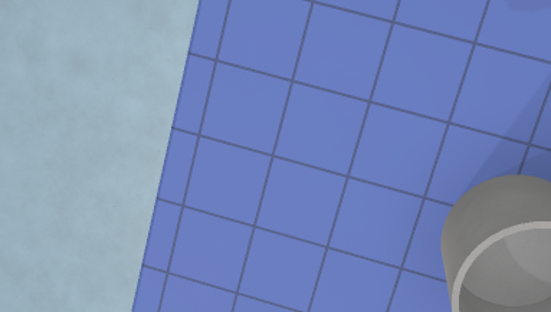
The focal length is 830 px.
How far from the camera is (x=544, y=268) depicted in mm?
419

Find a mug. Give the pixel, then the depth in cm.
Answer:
(540, 275), 42.0 cm

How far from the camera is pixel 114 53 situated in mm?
1395

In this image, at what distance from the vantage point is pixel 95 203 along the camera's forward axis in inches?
57.47

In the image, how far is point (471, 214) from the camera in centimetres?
38.4

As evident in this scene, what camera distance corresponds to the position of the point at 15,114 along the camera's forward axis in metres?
1.442

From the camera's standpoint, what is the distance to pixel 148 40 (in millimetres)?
1382
